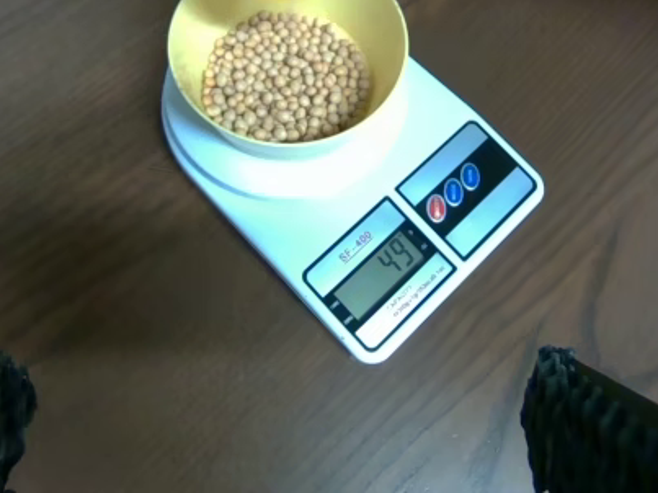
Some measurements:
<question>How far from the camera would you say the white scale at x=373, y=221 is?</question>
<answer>29.2 cm</answer>
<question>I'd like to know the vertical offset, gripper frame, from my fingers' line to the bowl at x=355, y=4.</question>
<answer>up: 4.1 cm</answer>
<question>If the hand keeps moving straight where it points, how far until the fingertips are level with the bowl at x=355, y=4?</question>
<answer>24.0 cm</answer>
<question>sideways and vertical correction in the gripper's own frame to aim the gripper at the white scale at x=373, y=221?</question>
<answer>right: 5.1 cm, down: 6.7 cm</answer>
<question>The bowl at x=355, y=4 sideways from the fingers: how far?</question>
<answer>right: 4.1 cm</answer>
